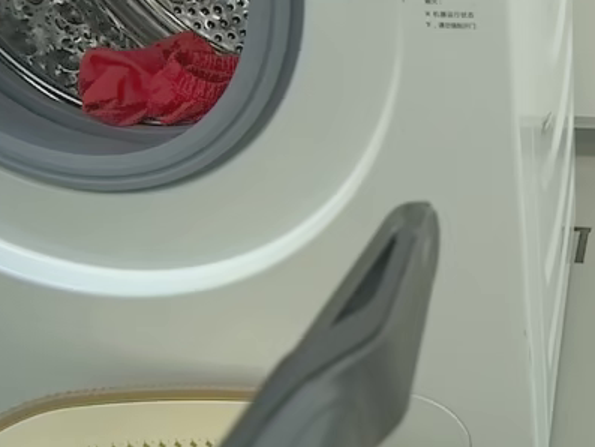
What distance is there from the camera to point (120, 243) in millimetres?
579

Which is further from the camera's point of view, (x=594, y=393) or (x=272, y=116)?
(x=594, y=393)

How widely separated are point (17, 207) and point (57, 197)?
0.114ft

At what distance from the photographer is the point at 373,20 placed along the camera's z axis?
414 millimetres

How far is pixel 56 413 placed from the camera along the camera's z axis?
2.029ft

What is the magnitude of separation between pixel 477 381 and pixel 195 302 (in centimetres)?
20.0

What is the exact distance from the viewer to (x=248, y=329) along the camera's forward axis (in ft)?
1.838

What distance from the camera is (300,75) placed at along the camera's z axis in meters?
0.453

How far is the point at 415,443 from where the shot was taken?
575 mm

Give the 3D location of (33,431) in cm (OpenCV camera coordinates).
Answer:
(-17.7, 14.5, 61.9)

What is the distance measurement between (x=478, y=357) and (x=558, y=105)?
0.794 ft

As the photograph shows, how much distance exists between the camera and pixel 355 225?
0.476m

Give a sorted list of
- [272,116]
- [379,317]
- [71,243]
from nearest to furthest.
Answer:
1. [379,317]
2. [272,116]
3. [71,243]

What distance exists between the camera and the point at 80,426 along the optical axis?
0.623m

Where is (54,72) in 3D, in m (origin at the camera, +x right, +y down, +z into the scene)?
(-0.180, -0.118, 0.649)

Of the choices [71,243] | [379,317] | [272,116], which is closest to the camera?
[379,317]

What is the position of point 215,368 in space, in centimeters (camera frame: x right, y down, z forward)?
(-5.5, 10.4, 59.5)

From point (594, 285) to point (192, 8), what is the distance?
52.5 cm

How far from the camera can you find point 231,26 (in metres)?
0.823

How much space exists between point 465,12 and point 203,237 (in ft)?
0.835

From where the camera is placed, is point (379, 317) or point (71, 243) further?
point (71, 243)

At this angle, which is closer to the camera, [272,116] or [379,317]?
[379,317]

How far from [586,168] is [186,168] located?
0.690 metres
